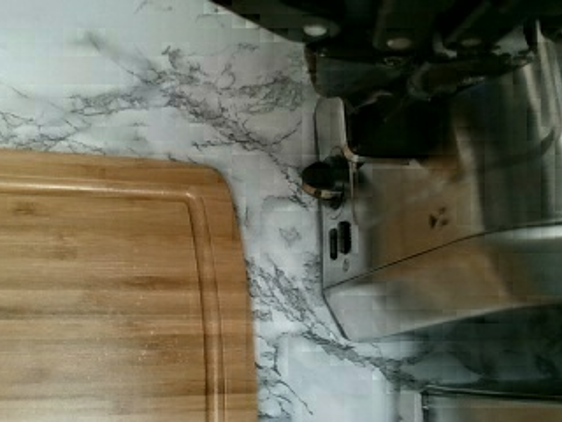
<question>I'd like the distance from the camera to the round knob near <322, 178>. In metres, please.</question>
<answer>0.270 metres</answer>
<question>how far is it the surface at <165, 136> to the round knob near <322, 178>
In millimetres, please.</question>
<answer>108 millimetres</answer>
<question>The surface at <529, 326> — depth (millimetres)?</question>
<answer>347 millimetres</answer>
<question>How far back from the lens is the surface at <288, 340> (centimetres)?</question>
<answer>30.8 centimetres</answer>
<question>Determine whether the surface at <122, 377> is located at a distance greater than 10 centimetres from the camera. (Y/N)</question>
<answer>Y</answer>
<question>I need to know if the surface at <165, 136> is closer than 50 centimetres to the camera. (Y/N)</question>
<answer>Y</answer>
